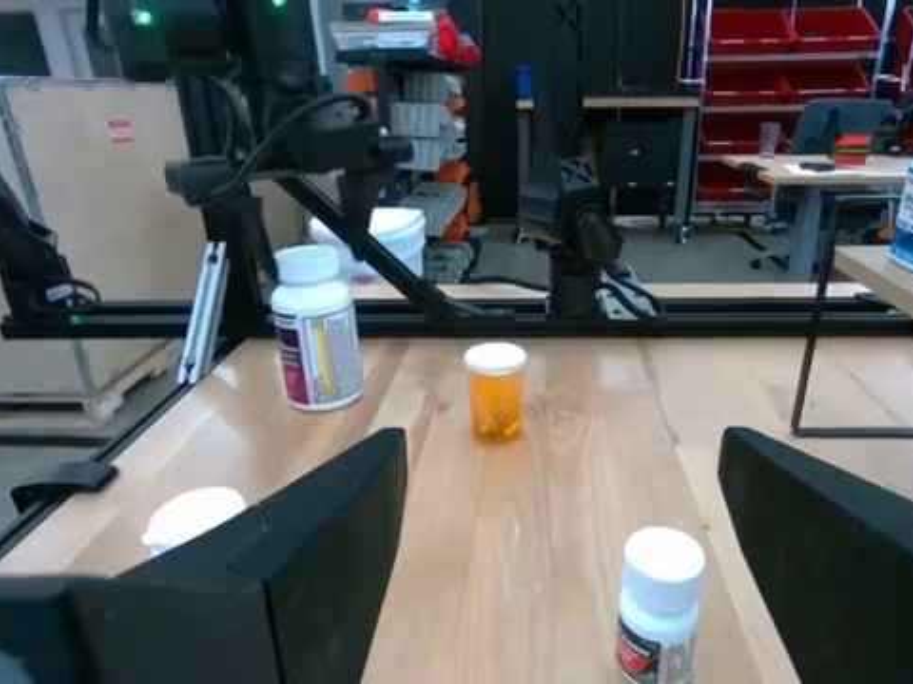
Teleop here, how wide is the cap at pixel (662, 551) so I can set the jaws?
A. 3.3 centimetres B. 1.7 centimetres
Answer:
A
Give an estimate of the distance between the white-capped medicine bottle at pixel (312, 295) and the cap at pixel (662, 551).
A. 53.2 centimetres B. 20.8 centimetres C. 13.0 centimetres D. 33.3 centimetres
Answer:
D
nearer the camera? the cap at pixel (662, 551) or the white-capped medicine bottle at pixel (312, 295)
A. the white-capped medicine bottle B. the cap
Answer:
B
